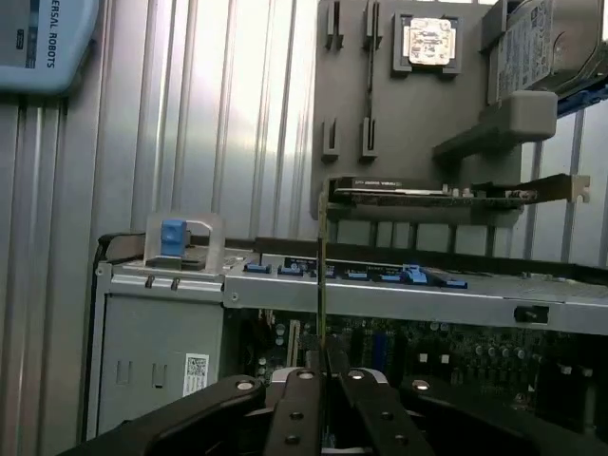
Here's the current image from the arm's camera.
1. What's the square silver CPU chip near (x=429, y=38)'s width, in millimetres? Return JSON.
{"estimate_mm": 48}
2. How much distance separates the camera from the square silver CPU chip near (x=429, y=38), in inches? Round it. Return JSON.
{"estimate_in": 14}
